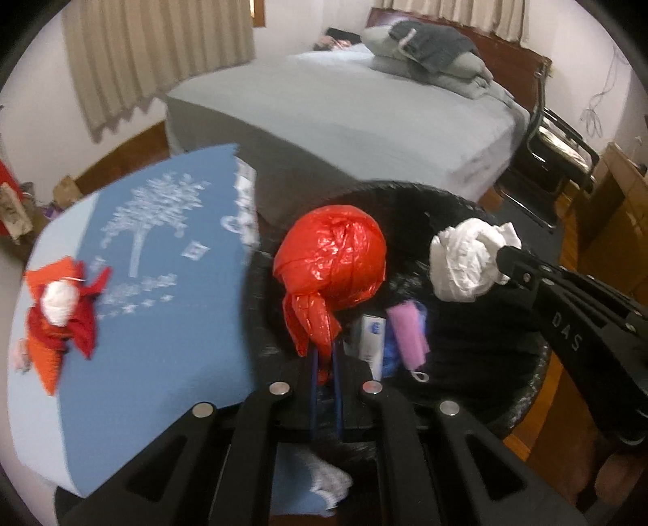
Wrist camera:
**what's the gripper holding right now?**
a knotted red plastic bag

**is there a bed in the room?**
yes, in the background

**nearer the camera? the knotted red plastic bag @ (330, 259) or the blue patterned cloth @ (162, 324)**
the knotted red plastic bag

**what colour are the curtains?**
beige

**Range to the surface at (164, 130)?**
1.534 m

**Let me know the depth of the white box @ (371, 336).**
0.331 m

